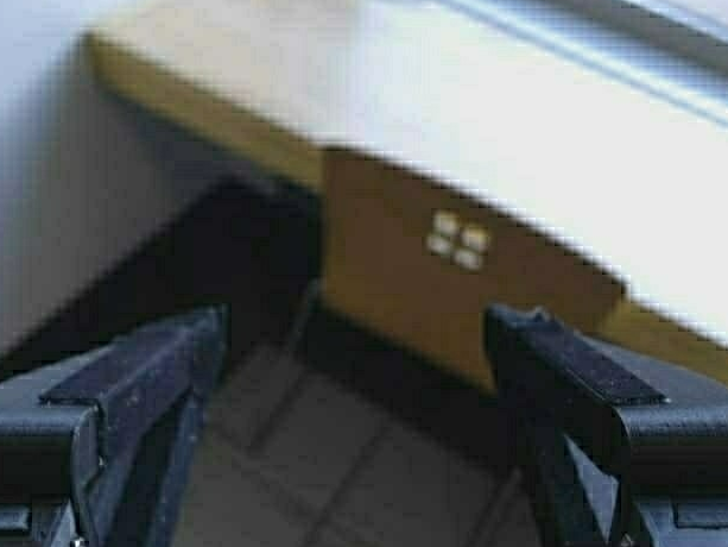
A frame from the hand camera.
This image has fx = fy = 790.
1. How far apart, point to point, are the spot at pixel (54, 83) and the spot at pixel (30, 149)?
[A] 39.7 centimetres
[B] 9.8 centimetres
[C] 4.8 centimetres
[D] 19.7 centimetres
B
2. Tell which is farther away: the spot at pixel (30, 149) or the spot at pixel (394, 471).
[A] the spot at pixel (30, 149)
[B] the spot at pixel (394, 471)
B
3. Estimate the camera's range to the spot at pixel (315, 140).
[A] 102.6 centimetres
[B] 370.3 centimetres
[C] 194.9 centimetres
A
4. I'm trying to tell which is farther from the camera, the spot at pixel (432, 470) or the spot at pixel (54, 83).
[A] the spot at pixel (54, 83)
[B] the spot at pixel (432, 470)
B
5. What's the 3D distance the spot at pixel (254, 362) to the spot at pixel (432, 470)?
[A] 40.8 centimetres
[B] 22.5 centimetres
A
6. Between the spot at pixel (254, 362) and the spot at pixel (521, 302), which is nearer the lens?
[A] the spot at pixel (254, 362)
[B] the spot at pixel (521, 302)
B
